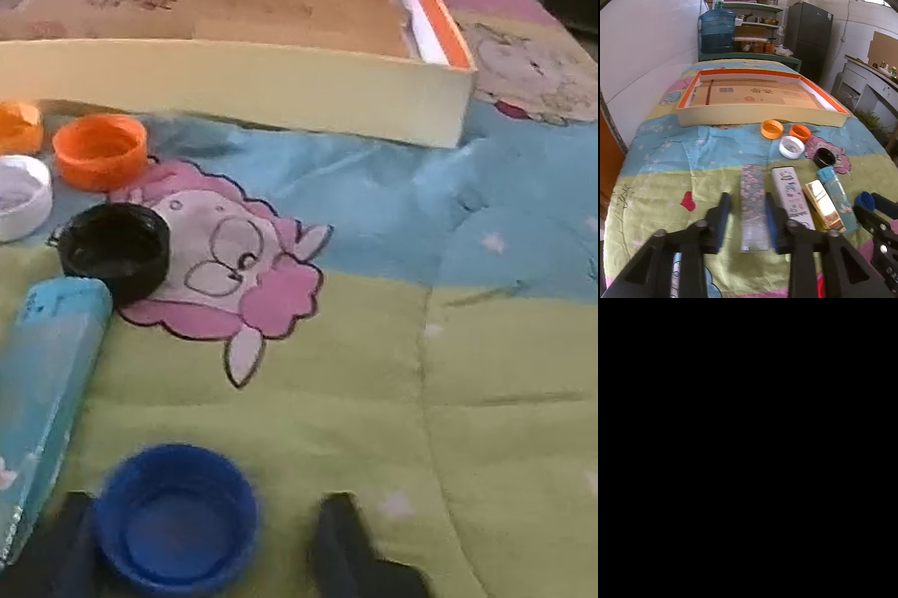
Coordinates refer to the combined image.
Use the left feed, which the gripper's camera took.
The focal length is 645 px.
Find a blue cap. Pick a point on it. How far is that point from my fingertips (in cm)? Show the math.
Where the fingertips would meet: pixel (219, 519), depth: about 12.9 cm
Blue cap: pixel (175, 528), depth: about 12.3 cm
Forward = object depth - fingertip depth = 12.3 - 12.9 = -0.6 cm
Right of the fingertips: about -0.9 cm
Down from the fingertips: about 0.0 cm
Distance = sqrt(forward^2 + right^2 + down^2) = sqrt((-0.6)^2 + (-0.9)^2 + 0.0^2) = 1.1 cm
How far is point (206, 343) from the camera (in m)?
0.16
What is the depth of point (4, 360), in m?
0.14
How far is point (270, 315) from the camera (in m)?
0.17
